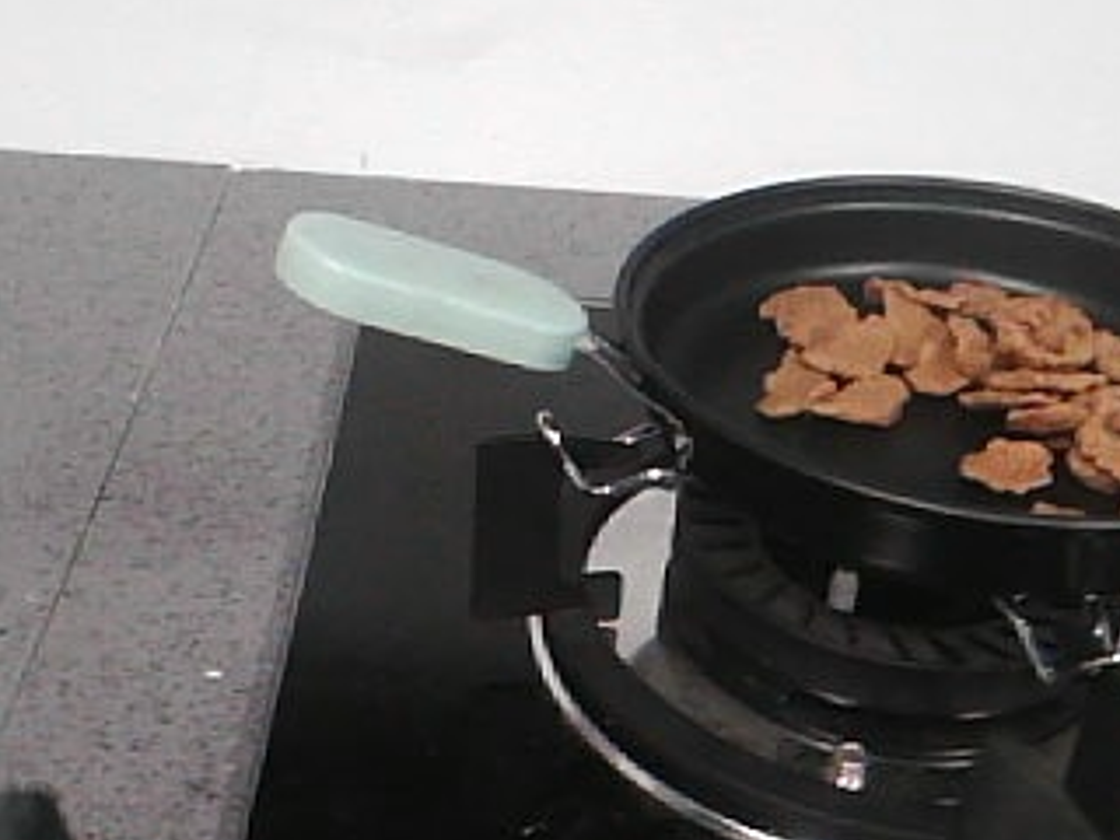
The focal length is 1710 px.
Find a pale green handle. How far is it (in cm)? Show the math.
Pixel: (369, 274)
Edges: (278, 249), (585, 334)
Size in pixels = √((585 - 278)² + (334 - 249)²) = 319 px
Actual size ≈ 6.4 cm
Depth = focal length · actual size / size in pixels = 1710 · 6.4 / 319 = 34.3 cm
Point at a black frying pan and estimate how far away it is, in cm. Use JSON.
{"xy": [883, 502], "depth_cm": 32.7}
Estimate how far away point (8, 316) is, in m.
0.546
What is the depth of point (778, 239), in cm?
45.0
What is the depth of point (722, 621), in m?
0.392
